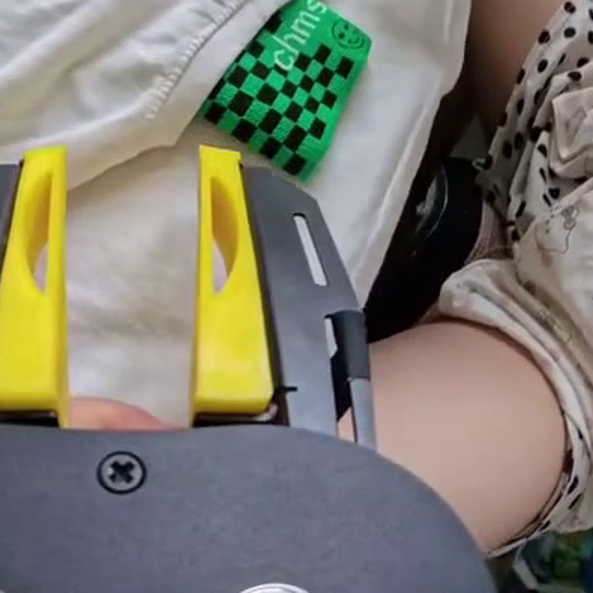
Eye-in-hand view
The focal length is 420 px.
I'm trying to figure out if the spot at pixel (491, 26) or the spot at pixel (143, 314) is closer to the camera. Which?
spot at pixel (143, 314)
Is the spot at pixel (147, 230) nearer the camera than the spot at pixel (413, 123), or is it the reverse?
spot at pixel (147, 230)
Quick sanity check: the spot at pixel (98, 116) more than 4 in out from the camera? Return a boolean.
True
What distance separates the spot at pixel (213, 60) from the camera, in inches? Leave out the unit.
8.7
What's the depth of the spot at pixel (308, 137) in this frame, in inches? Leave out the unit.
9.7
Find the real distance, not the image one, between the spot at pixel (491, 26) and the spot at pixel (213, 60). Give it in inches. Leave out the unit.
19.4
